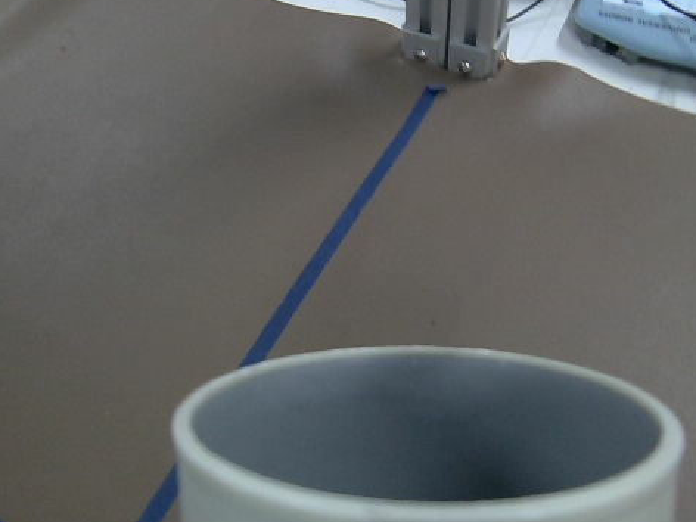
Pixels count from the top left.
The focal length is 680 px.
1. Which is closer: the spot at pixel (x=608, y=348), the spot at pixel (x=392, y=114)?
the spot at pixel (x=608, y=348)
2. What's the range from the camera to the spot at pixel (x=413, y=213)? Round it. Don't use digits.
sixteen inches
3. Farther one, the spot at pixel (x=549, y=456) or the spot at pixel (x=621, y=229)?
the spot at pixel (x=621, y=229)
4. the depth at the spot at pixel (x=307, y=490)? Round it. Don't use digits.
five inches
5. Camera distance of the spot at pixel (x=390, y=205)? Round it. Don't use digits.
sixteen inches
